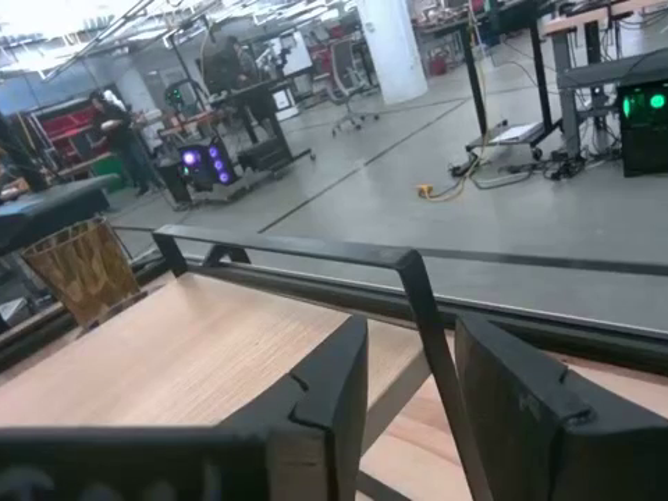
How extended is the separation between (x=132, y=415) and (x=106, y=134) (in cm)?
550.3

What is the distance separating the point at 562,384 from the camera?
0.066 meters

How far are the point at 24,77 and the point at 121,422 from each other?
18.150 feet

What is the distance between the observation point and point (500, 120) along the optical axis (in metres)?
3.606

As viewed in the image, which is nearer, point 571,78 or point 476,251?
point 476,251

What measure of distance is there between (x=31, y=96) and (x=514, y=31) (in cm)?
446.8

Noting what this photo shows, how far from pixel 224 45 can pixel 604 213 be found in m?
4.067

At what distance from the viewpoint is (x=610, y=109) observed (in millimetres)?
2526

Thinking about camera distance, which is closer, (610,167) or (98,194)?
(98,194)

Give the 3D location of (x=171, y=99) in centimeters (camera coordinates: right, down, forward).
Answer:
(-167.4, -156.9, 484.5)

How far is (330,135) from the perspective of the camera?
18.669ft

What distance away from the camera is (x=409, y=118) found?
5.186 m

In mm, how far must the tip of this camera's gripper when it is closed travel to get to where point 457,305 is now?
304

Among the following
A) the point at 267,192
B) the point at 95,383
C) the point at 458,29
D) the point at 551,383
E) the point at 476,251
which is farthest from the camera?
the point at 267,192

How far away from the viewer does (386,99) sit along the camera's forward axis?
5.420 metres

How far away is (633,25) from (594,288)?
193.8 cm

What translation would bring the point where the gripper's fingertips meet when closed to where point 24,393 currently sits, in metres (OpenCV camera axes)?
(-0.165, 0.048, 0.116)

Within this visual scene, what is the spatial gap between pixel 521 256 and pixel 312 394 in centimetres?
215.0

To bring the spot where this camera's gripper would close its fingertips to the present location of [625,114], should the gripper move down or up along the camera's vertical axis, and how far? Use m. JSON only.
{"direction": "up", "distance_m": 0.731}

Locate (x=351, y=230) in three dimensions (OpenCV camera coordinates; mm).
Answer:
(122, -133, 3032)

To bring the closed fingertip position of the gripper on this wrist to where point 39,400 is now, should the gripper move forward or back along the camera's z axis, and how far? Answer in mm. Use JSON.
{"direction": "forward", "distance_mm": 105}

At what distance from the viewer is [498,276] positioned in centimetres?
196.6

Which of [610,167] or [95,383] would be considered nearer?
[95,383]

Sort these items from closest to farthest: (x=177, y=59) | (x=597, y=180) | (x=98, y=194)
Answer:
1. (x=98, y=194)
2. (x=597, y=180)
3. (x=177, y=59)

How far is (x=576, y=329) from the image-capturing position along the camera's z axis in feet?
1.047

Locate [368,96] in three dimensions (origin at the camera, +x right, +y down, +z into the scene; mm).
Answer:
(458, -2014, 5934)

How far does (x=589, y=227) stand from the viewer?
80.94 inches
